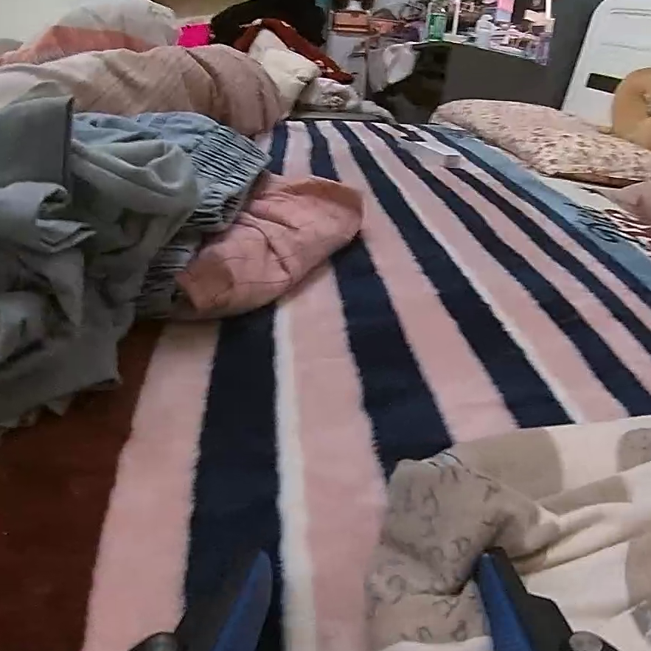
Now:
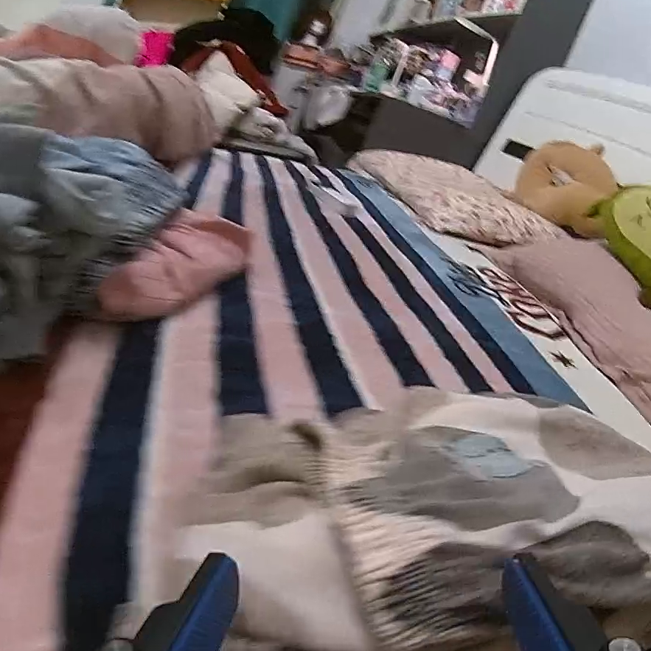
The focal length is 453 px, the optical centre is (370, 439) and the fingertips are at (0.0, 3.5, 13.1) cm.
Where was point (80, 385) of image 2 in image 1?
[177, 414]
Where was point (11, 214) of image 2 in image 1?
[30, 205]
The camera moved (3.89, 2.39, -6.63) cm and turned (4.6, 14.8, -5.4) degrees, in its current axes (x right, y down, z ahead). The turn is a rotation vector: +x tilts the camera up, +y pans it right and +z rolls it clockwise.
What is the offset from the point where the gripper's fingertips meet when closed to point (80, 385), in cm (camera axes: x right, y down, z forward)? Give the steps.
Match in image 1: (177, 414)
Lens distortion: too large to triangulate
Depth by eye ≈ 22.4 cm
Right of the camera ≈ -16.9 cm
Down from the camera ≈ -3.1 cm
From the fingertips = (right, down, depth) - fingertips = (-16.9, -3.1, 22.4) - (0.0, 3.5, 13.1) = (-16.9, -6.6, 9.3) cm
Between the fingers? no
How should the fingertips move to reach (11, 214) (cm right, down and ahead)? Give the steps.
Match in image 1: (30, 205)
Lens distortion: too large to triangulate
Depth by eye ≈ 14.7 cm
Right of the camera ≈ -17.4 cm
Down from the camera ≈ -10.9 cm
From the fingertips = (right, down, depth) - fingertips = (-17.4, -10.9, 14.7) - (0.0, 3.5, 13.1) = (-17.4, -14.4, 1.6) cm
Between the fingers? no
